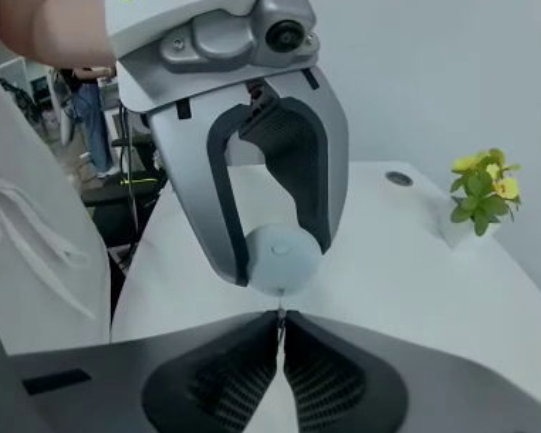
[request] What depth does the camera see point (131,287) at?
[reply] Around 0.239 m
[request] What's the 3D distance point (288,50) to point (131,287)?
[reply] Around 0.292 m
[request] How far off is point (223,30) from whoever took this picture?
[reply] Around 0.090 m
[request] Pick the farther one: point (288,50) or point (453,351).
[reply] Point (453,351)
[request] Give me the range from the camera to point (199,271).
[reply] Around 0.262 m
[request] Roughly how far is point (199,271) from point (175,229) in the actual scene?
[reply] Around 0.094 m
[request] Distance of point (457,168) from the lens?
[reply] Around 0.239 m
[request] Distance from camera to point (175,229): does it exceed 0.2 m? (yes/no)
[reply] Yes
